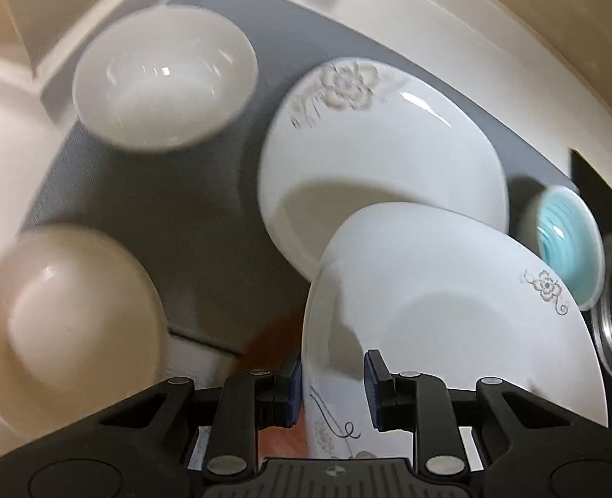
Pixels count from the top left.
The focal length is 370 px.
Find the distance between the spot at 289,311 and the camera. Reply in plain English. Answer: The spot at 289,311 sits 23.7cm from the camera.
i need the depth for the cream bowl at 68,320
Reply in plain English. Answer: Relative to the camera, the cream bowl at 68,320 sits at a depth of 19.3cm.
Does the brown plate at 274,335 sit beyond the 40cm mark from the camera? Yes or no? Answer: no
I want to know how far the blue-rimmed white bowl at 574,248 is from the camera. Reply in plain English. Answer: The blue-rimmed white bowl at 574,248 sits 31.9cm from the camera.
The spot at 490,291 and the spot at 250,345: which is further from the camera? Reply in plain English. Answer: Looking at the spot at 490,291 and the spot at 250,345, the one further back is the spot at 250,345.
Give me the difference in range between the spot at 547,10 and the grey mat at 182,216, the first being farther. Reply in plain English. Answer: Along the optical axis, the spot at 547,10 is offset behind the grey mat at 182,216 by 7.7cm.
